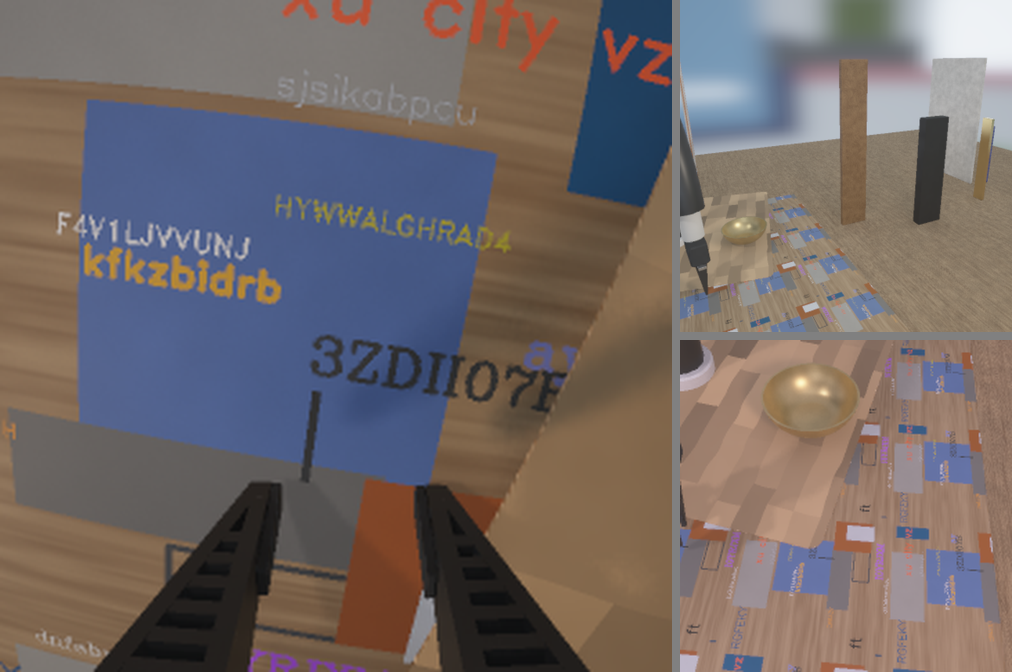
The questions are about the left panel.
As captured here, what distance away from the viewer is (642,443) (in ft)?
0.42

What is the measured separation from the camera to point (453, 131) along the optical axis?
0.373 ft

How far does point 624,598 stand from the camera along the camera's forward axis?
14.1 cm

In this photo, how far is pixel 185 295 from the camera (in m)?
0.13

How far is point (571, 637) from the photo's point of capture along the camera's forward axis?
14.6 centimetres

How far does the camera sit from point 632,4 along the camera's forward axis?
10.3cm

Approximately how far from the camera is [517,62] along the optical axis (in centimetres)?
10.9

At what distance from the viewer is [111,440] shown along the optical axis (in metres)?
0.14

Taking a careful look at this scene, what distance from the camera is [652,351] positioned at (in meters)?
0.12
